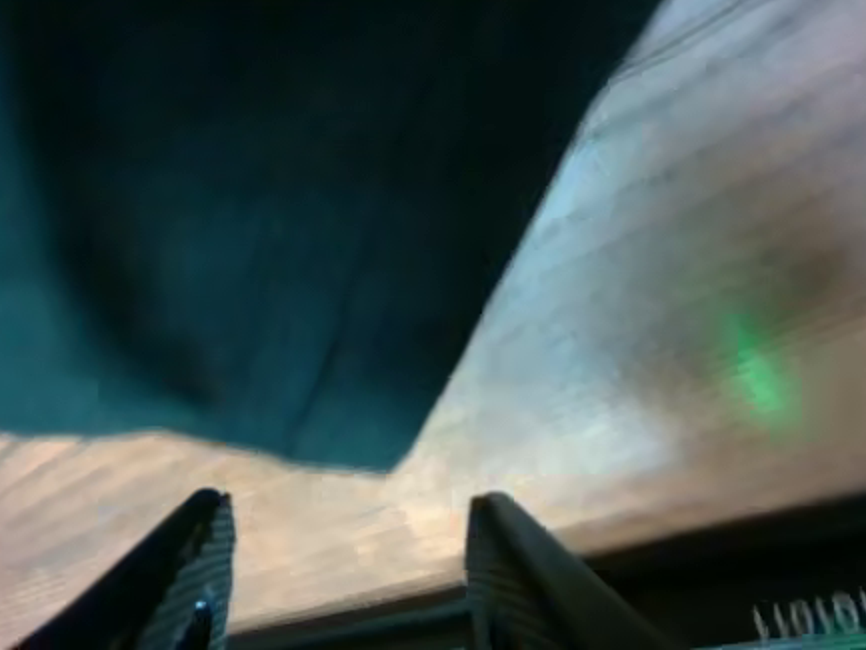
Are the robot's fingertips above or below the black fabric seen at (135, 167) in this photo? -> below
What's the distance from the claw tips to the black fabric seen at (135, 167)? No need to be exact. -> about 58 mm
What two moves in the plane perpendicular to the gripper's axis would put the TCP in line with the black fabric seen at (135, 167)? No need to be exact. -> left 27 mm, up 51 mm
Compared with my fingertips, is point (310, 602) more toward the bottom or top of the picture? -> bottom
